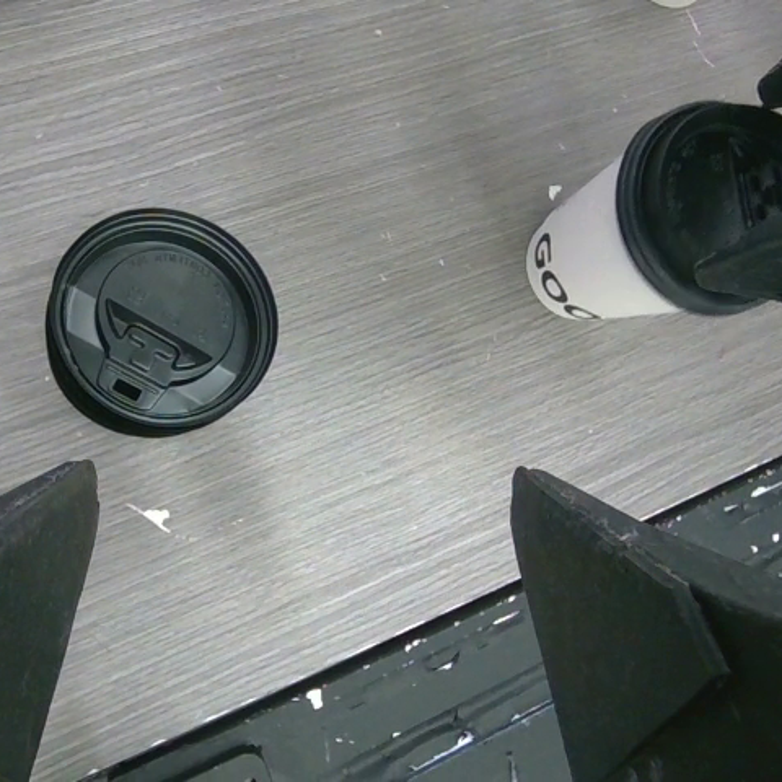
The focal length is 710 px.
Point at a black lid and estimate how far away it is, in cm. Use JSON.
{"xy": [163, 302], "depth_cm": 29.8}
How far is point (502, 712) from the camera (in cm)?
36.4
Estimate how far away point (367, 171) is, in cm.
37.5
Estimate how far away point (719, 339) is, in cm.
41.5
